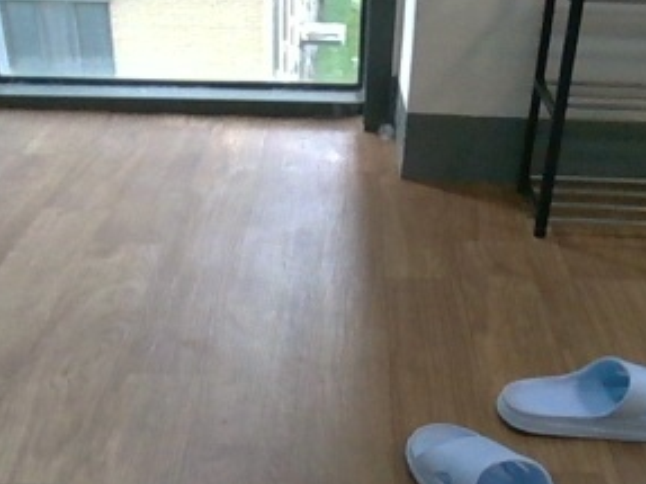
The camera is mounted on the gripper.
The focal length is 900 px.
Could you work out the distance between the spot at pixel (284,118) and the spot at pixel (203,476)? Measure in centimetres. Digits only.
121
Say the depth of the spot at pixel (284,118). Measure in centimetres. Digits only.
197
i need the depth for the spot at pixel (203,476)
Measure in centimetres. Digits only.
85
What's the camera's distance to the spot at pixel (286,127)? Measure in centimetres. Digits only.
190
